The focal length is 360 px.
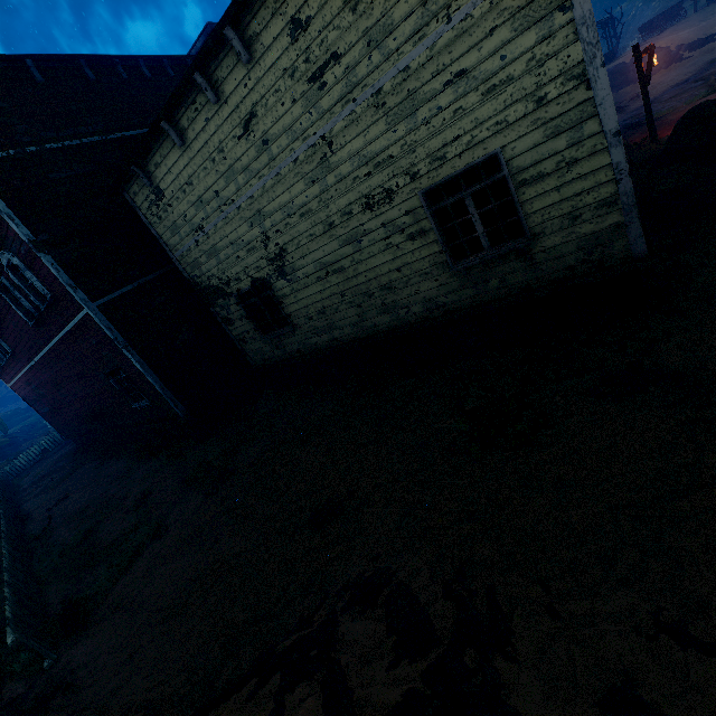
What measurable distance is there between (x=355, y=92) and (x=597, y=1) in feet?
271

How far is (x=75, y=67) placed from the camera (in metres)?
10.5

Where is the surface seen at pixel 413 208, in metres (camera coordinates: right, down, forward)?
(0.98, -2.65, 6.36)

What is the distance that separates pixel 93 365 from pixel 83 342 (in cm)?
110

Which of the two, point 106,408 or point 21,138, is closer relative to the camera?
point 21,138

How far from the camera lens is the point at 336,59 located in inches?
219

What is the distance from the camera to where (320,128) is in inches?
247

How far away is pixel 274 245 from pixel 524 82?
5527mm

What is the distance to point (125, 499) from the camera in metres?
10.8

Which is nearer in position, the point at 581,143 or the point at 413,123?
the point at 581,143

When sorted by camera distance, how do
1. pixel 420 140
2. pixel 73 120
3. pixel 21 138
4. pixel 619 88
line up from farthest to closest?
pixel 619 88 → pixel 73 120 → pixel 21 138 → pixel 420 140

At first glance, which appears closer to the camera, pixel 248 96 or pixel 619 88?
pixel 248 96

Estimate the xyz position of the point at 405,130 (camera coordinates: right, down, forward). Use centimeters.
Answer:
(76, -362, 570)

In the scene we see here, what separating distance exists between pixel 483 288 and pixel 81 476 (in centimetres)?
1862

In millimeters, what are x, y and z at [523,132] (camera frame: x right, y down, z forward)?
(2330, -3183, 5055)

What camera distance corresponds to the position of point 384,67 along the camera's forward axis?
17.5 ft

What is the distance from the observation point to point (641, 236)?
5125mm

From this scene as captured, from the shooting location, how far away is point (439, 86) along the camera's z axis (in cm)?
518

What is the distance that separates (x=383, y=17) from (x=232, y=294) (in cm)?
697

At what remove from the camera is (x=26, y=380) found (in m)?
17.4

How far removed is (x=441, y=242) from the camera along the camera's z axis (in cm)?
645

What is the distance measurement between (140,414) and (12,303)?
537 centimetres

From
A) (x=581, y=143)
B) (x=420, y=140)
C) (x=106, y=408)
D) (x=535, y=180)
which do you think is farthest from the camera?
(x=106, y=408)
